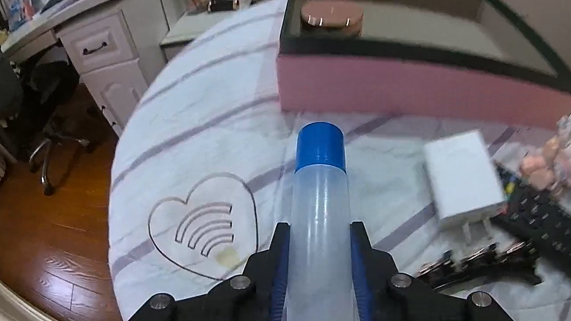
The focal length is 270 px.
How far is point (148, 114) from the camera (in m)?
0.18
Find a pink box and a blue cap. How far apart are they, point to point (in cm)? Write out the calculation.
Pink box: at (438, 48), depth: about 14.6 cm
Blue cap: at (319, 141), depth: about 12.9 cm
Gap across the image: about 9.7 cm
Depth gap = 14.6 - 12.9 = 1.7 cm
Total distance = sqrt(gap across the image^2 + depth gap^2) = sqrt(9.7^2 + 1.7^2) = 9.8 cm
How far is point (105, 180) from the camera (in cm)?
92.6
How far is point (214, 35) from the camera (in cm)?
24.8
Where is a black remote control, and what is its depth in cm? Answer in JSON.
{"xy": [533, 217], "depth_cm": 13.0}
